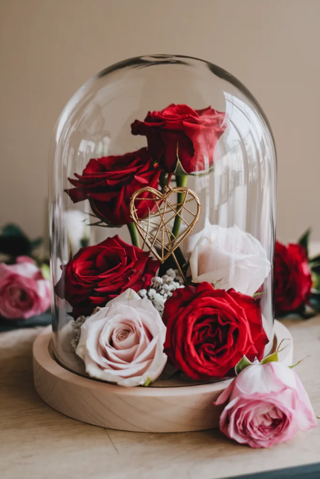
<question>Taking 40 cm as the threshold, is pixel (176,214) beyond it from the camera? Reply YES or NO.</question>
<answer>YES</answer>
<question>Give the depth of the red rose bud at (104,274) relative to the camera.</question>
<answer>55.6 cm</answer>
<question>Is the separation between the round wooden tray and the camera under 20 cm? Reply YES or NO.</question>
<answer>NO</answer>
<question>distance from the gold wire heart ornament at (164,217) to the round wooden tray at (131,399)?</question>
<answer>15.8 cm</answer>
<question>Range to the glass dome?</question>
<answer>58.9 cm</answer>
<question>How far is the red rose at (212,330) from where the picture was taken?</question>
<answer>53.5 cm</answer>
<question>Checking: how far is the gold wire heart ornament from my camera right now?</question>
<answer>61.0 cm</answer>
